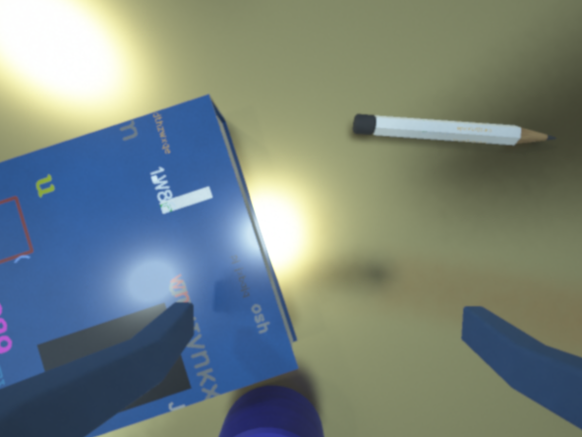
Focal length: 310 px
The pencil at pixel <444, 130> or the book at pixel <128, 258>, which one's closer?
The book.

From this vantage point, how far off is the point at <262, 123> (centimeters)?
15.9cm.

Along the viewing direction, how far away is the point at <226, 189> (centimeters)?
12.7cm.

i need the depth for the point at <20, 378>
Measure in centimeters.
12.6cm.

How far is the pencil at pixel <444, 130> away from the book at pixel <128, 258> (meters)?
0.153m.

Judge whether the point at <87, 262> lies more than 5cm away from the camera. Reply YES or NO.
YES.

